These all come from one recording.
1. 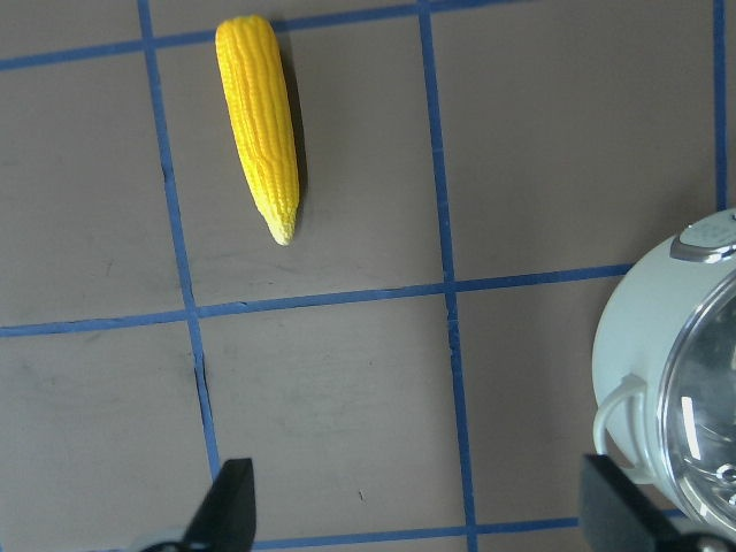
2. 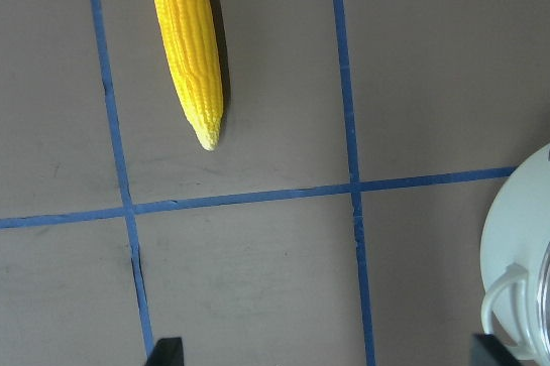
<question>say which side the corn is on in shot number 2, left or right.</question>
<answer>left</answer>
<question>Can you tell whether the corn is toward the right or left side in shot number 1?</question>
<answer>left</answer>
